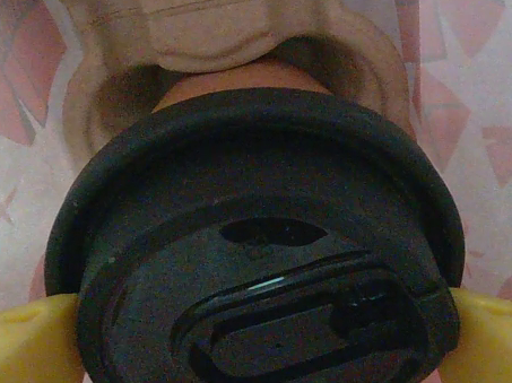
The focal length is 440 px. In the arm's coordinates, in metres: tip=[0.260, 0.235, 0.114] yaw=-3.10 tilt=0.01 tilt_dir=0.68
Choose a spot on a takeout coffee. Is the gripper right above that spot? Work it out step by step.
Takeout coffee: pixel (254, 258)
Where the gripper would land: (260, 313)
Error right in the image ≈ -0.001 m
Error up in the image ≈ 0.023 m
Image right, in the arm's axes = (cos(yaw), sin(yaw)) = (cos(-3.10), sin(-3.10)) = (-0.999, -0.042)
Image up, in the arm's axes = (-sin(yaw), cos(yaw)) = (0.042, -0.999)
Move = error right * image right + error up * image up = -0.001 * (-0.999, -0.042) + 0.023 * (0.042, -0.999) = (0.002, -0.023) m
Goal = tip + move = (0.260, 0.235) + (0.002, -0.023) = (0.262, 0.212) m
Distance to move = sqrt(0.002^2 + (-0.023)^2) = 0.023 m
Lined up (within 0.02 m)? 0.023 >= 0.02, so no
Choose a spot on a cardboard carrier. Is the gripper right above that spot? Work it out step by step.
Cardboard carrier: pixel (209, 0)
Where the gripper would land: (260, 313)
Error right in the image ≈ -0.011 m
Error up in the image ≈ 0.058 m
Image right, in the arm's axes = (cos(yaw), sin(yaw)) = (cos(-3.10), sin(-3.10)) = (-0.999, -0.042)
Image up, in the arm's axes = (-sin(yaw), cos(yaw)) = (0.042, -0.999)
Move = error right * image right + error up * image up = -0.011 * (-0.999, -0.042) + 0.058 * (0.042, -0.999) = (0.013, -0.057) m
Goal = tip + move = (0.260, 0.235) + (0.013, -0.057) = (0.273, 0.178) m
Distance to move = sqrt(0.013^2 + (-0.057)^2) = 0.058 m
Lined up (within 0.02 m)? 0.058 >= 0.02, so no
